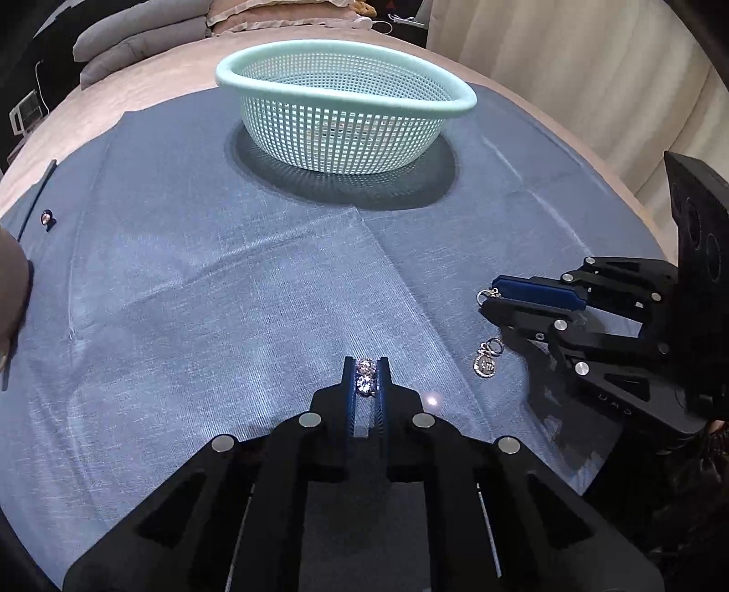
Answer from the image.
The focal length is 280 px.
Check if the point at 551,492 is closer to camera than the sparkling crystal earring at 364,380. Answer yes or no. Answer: Yes.
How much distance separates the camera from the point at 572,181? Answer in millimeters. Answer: Around 267 mm.
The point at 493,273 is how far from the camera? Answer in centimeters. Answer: Around 15.8 cm.
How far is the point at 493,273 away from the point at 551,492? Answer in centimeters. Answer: Around 13.4 cm.
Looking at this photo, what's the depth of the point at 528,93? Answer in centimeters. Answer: Around 79.8 cm.
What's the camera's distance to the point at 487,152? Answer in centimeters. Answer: Around 24.3 cm.
